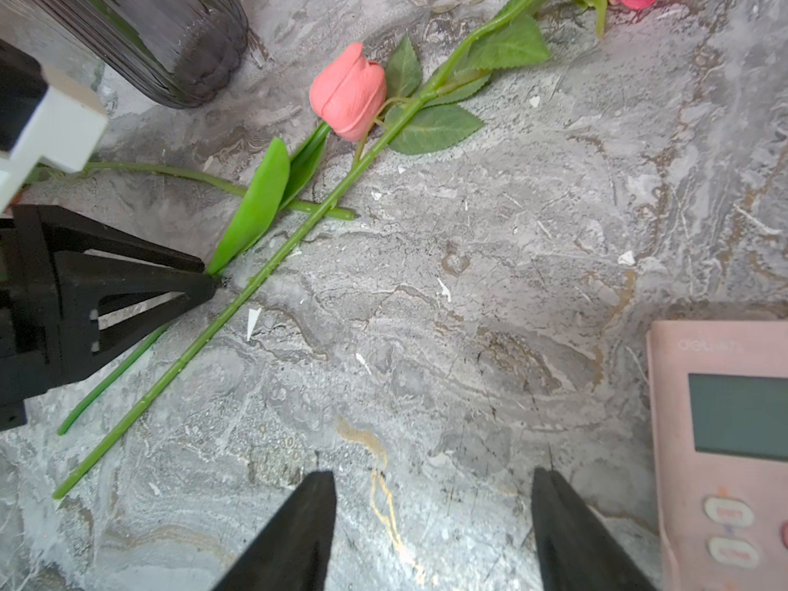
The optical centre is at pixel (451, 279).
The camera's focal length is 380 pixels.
Report the vector from the camera to the small bud as three numbers in inches, with axes x right, y down, z forward. -> (-1.8, -3.7, 8.0)
